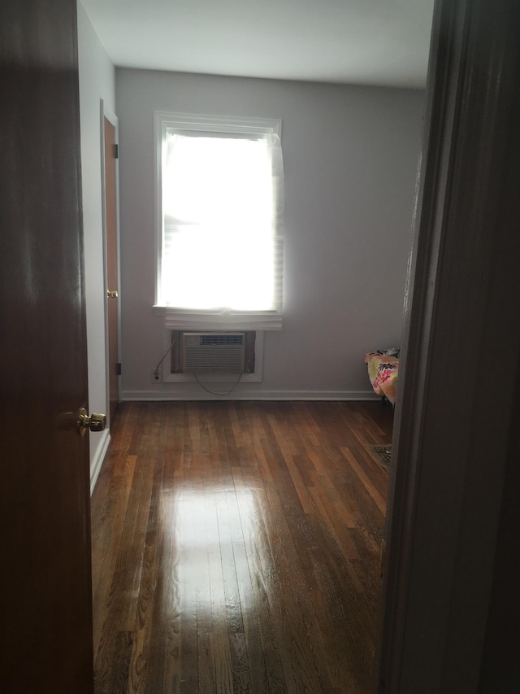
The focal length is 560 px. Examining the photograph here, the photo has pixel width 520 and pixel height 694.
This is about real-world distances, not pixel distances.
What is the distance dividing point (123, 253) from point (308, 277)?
1.43m

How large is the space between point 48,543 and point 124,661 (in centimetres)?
93

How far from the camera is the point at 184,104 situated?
403cm

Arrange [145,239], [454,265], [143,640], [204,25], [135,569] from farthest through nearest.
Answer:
1. [145,239]
2. [204,25]
3. [135,569]
4. [143,640]
5. [454,265]

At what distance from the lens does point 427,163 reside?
2.72 ft

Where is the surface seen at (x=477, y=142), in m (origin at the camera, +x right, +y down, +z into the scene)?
(0.30, -0.28, 0.76)

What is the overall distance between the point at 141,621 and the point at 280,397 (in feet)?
9.03

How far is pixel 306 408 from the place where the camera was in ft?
14.6

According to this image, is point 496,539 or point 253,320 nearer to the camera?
point 496,539

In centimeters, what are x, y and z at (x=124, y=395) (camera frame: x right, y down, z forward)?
(-107, 38, 440)

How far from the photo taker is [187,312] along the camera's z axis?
14.0 feet

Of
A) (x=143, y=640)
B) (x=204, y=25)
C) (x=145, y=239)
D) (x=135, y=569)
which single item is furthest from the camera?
(x=145, y=239)

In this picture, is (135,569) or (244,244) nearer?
(135,569)

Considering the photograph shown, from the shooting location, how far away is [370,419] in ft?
13.9

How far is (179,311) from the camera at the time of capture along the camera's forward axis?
4258 mm

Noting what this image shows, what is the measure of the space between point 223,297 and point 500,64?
3.59 meters

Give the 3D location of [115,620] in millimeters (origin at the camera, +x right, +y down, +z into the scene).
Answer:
(-509, 963, 1961)

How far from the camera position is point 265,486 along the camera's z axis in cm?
307

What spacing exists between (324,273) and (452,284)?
364cm

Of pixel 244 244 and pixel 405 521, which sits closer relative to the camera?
pixel 405 521

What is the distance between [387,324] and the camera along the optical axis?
15.0 feet

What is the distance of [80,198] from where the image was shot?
139 cm

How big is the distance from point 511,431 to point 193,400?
12.4 feet
